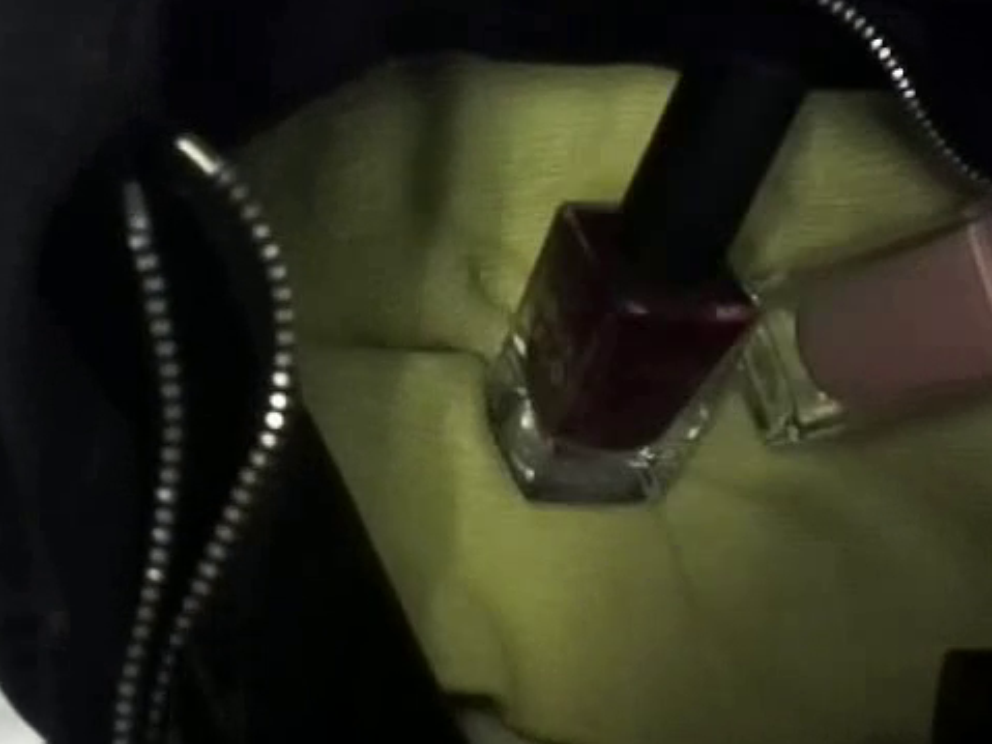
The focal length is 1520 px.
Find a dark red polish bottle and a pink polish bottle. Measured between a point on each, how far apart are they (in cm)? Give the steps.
Dark red polish bottle: at (638, 305), depth: about 23.4 cm
Pink polish bottle: at (906, 332), depth: about 23.5 cm
Difference in the image plane: about 4.2 cm
Depth difference = 23.5 - 23.4 = 0.1 cm
Total distance = sqrt(difference in the image plane^2 + depth difference^2) = sqrt(4.2^2 + 0.1^2) = 4.2 cm
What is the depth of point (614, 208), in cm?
24.4
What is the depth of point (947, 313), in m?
0.231
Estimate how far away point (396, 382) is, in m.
0.257
